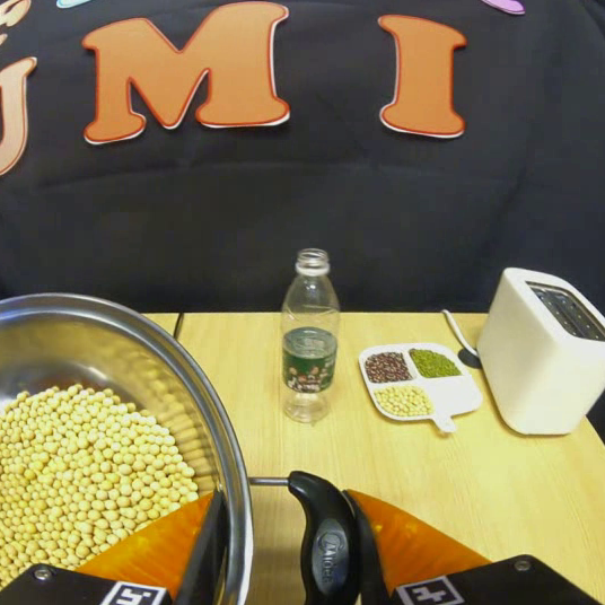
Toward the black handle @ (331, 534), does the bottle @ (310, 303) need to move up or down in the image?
down
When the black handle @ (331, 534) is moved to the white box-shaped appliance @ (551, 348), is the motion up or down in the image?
up
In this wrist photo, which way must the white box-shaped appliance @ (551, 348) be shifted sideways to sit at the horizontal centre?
left
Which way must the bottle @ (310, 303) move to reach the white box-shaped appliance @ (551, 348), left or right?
right
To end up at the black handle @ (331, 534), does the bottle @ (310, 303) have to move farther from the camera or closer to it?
closer
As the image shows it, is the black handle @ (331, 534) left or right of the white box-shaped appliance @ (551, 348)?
left
